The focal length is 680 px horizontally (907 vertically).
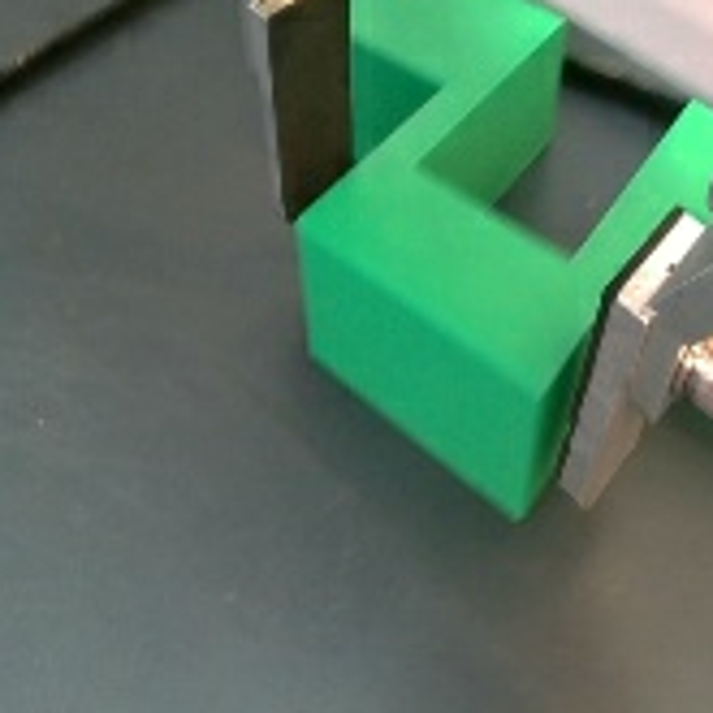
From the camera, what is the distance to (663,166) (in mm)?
153

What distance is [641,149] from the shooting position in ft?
0.693

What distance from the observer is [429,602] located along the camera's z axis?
13.0 centimetres

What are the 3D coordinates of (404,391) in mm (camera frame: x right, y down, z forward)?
(10, 6, 147)

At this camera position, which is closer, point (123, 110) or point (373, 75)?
point (373, 75)

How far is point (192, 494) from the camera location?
0.148 meters

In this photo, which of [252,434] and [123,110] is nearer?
[252,434]

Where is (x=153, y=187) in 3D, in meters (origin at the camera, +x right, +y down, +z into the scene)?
(-0.060, -0.037, 0.209)

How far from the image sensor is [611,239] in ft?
0.461

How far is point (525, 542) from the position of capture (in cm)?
13.6

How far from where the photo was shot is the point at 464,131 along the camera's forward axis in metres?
0.171

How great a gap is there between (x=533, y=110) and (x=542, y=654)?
12.2 centimetres

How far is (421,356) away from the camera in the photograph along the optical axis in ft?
0.451

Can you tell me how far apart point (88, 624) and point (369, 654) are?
5.5 cm

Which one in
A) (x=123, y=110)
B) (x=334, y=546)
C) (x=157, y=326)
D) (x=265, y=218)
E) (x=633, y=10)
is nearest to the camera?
(x=633, y=10)

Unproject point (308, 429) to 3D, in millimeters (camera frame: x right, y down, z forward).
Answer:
(-11, 13, 156)

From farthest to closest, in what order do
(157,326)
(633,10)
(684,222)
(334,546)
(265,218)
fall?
1. (265,218)
2. (157,326)
3. (334,546)
4. (684,222)
5. (633,10)

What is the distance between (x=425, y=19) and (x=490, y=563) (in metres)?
0.120

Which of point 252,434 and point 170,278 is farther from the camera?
point 170,278

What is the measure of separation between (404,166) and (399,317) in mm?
34

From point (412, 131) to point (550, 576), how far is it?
0.277ft

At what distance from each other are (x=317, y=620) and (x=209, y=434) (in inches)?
1.77

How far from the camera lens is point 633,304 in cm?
10.6
